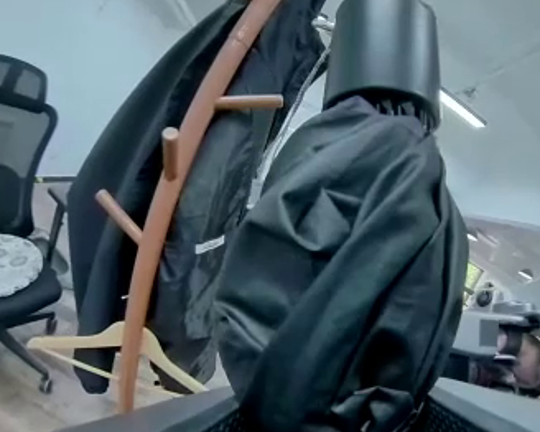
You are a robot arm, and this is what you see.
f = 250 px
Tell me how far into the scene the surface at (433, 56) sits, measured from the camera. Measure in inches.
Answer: 3.4 inches
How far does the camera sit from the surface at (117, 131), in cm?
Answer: 41.4 centimeters
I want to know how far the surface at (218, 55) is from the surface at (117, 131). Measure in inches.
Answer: 8.4 inches
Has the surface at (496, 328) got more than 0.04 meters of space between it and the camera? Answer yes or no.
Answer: yes
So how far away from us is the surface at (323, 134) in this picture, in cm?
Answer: 8.8 centimeters
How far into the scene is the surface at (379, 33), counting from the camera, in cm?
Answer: 9.2 centimeters
